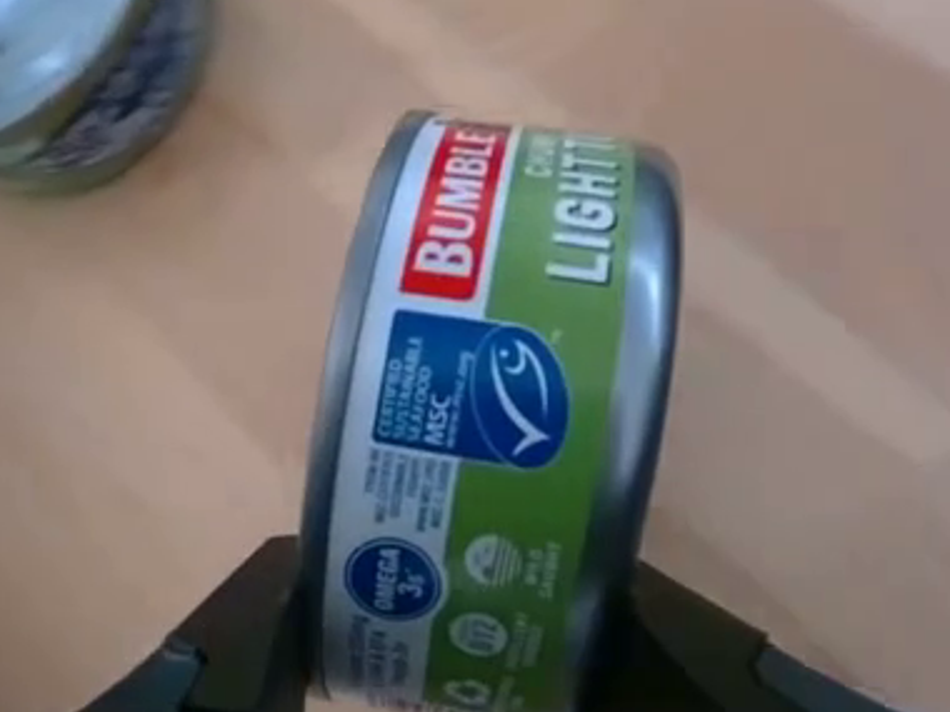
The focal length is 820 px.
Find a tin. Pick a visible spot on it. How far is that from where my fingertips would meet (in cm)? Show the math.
Where the fingertips would meet: at (436, 577), depth ≈ 10.9 cm
Tin: at (496, 383), depth ≈ 8.2 cm
Forward = object depth − fingertip depth = 8.2 − 10.9 = -2.7 cm
Right of the fingertips ≈ 0.3 cm
Down from the fingertips ≈ -2.4 cm
Total distance = √(forward² + right² + down²) = √((-2.7)² + 0.3² + (-2.4)²) = 3.6 cm
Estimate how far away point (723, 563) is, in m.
0.152
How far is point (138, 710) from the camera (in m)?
0.062
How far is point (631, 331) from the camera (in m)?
0.082
